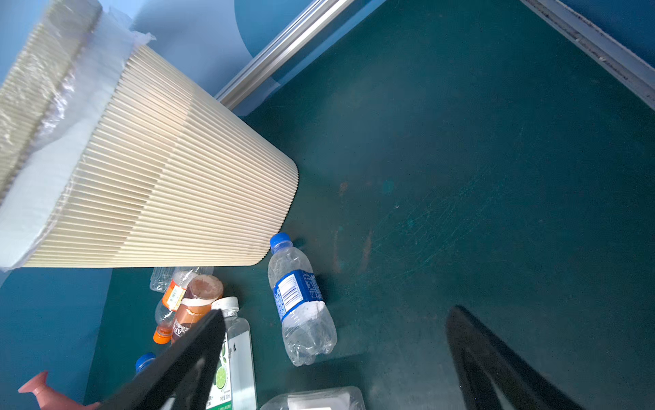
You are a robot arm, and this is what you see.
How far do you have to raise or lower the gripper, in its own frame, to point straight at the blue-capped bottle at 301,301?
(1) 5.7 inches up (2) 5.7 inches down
2
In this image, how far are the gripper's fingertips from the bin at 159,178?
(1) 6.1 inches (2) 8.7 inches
2
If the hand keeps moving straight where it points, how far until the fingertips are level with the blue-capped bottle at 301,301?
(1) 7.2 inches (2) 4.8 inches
2
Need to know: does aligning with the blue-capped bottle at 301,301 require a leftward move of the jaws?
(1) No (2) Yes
2
